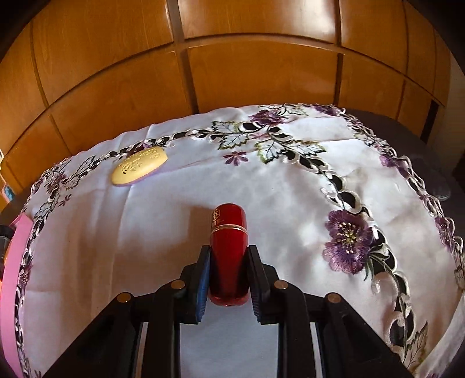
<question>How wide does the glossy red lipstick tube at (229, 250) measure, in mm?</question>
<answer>approximately 21 millimetres</answer>
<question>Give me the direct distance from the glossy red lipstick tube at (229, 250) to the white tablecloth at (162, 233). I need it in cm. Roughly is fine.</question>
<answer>approximately 7 centimetres</answer>
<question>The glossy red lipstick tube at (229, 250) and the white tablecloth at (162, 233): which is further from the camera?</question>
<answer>the white tablecloth</answer>
